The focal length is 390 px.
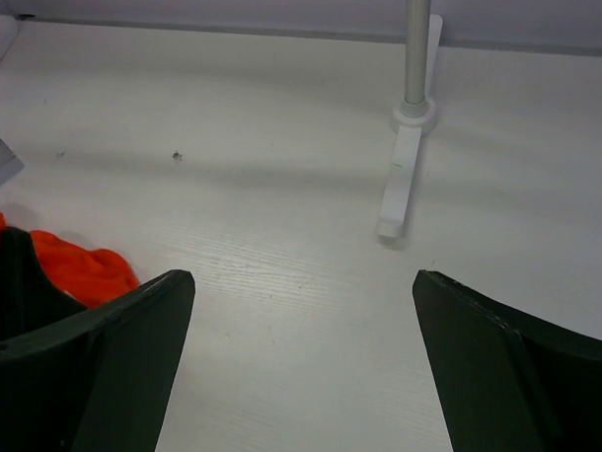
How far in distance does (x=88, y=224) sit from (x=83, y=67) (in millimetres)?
332

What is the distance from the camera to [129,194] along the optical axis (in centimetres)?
54.3

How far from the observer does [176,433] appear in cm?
39.9

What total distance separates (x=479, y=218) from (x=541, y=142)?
0.139 meters

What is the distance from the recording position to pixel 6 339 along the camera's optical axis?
26.0 centimetres

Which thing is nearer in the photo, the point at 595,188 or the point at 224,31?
the point at 595,188

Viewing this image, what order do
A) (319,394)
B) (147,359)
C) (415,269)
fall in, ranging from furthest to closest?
1. (415,269)
2. (319,394)
3. (147,359)

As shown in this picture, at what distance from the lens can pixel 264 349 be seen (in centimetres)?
42.4

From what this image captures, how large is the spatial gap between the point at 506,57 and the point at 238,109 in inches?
15.68

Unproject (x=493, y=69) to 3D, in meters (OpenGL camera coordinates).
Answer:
(0.275, 0.223, -0.548)

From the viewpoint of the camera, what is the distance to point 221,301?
45.5 cm

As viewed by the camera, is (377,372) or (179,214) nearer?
(377,372)

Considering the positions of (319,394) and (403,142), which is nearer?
(319,394)

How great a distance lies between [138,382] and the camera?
0.343 feet

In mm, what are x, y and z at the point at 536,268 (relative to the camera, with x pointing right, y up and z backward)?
(256, -47, -419)

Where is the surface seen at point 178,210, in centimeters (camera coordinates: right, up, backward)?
(-16.4, 2.0, -52.0)

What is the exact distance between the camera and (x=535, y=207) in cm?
44.9

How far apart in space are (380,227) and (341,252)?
54mm

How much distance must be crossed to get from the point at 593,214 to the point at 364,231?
0.847 feet

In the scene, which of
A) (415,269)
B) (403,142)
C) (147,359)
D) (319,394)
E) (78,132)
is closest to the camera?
(147,359)

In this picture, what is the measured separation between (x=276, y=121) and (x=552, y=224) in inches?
14.75

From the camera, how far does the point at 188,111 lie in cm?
59.8

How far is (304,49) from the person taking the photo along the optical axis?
62.1cm
